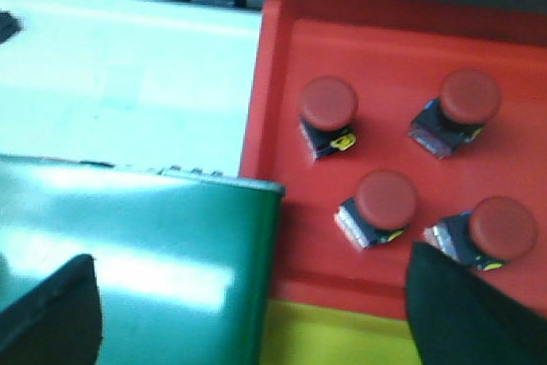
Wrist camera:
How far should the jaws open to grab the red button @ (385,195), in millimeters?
37

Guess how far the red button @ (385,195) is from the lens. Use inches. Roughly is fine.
12

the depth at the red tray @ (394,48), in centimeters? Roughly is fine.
42

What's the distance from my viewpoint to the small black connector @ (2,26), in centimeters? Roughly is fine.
42

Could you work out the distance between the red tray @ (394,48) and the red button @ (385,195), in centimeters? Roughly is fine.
17

